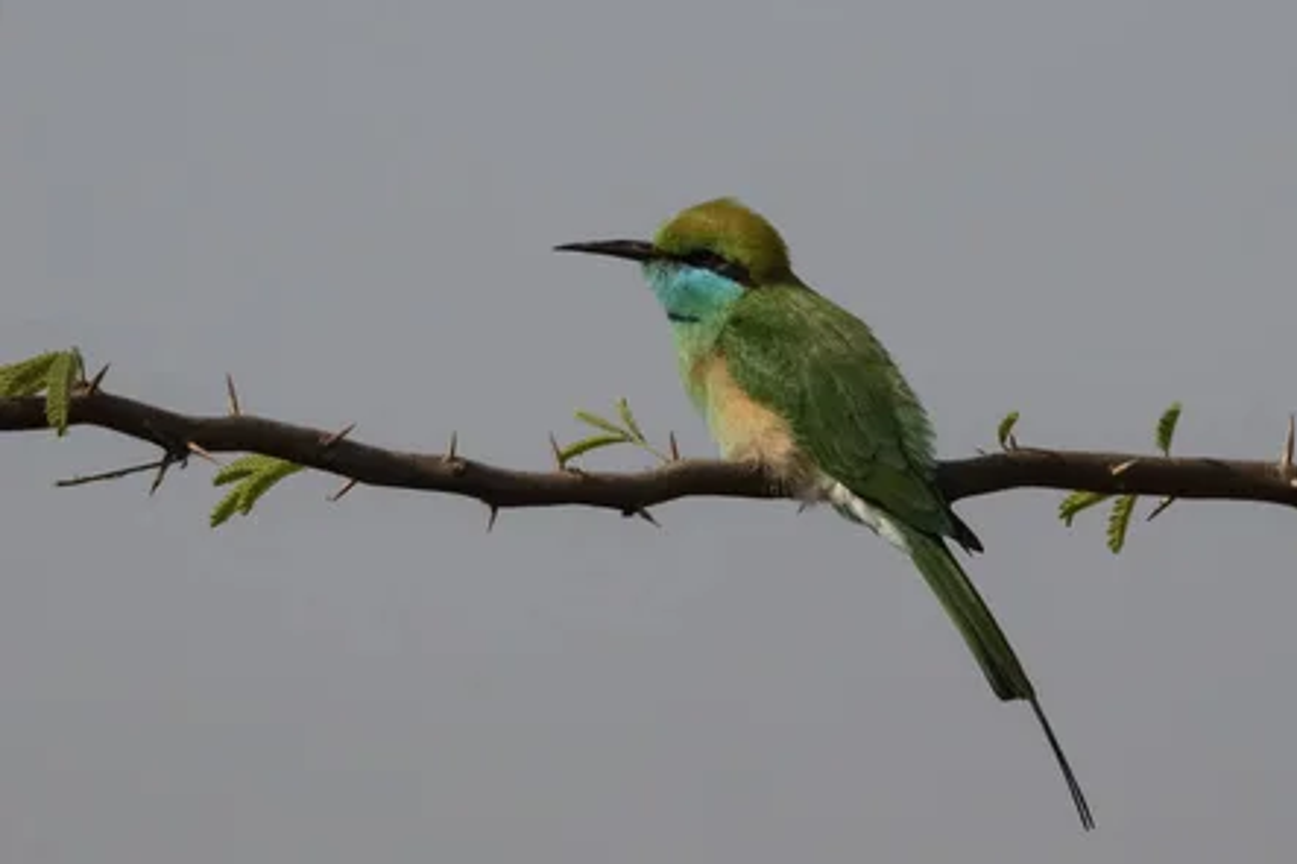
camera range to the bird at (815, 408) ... 82.9 cm
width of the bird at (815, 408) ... 4.6 cm
